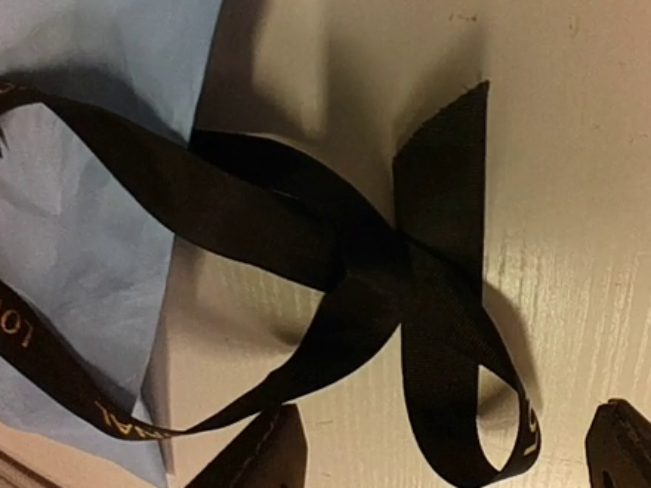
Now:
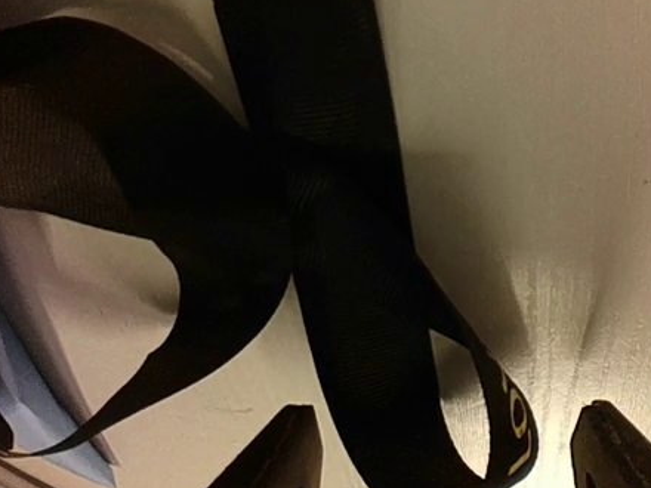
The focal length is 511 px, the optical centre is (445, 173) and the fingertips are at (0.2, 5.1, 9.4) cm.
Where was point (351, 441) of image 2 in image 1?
[417, 426]
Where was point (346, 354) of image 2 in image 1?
[426, 380]
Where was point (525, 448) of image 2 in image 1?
[534, 441]
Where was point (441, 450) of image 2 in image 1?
[473, 444]
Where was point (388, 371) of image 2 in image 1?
[449, 392]
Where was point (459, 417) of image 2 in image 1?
[484, 433]
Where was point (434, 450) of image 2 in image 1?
[469, 443]
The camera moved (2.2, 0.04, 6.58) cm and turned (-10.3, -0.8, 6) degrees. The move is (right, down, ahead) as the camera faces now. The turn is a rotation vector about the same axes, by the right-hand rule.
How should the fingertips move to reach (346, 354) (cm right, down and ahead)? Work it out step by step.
Match in image 1: (426, 380)
Lens distortion: small
Corrected for the turn = (426, 380) rotated by (10.3, 0.8, -6) degrees = (450, 280)
Parallax in x = 450 - 346 = 104 px
Pixels from centre = 450 - 445 = 5 px
Depth = (focal length * move right - pixels from centre * move ahead) / parallax = (511 * 2.2 - 5 * 6.58) / 104 = (1124.2 - 32.9) / 104 = 1091.3 / 104 = 10.5 cm
Right of the camera: about -2.1 cm
Down from the camera: about 3.9 cm
Offset = (right, down, depth) - fingertips = (-2.1, 3.9, 10.5) - (0.2, 5.1, 9.4) = (-2.3, -1.2, 1.1) cm
Between the fingers? no
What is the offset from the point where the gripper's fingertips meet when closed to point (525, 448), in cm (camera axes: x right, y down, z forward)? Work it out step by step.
Match in image 1: (534, 441)
Lens distortion: too large to triangulate
Depth by eye: about 9.1 cm
Right of the camera: about 1.6 cm
Down from the camera: about 5.5 cm
Offset = (right, down, depth) - fingertips = (1.6, 5.5, 9.1) - (0.2, 5.1, 9.4) = (1.4, 0.4, -0.3) cm
Between the fingers? yes
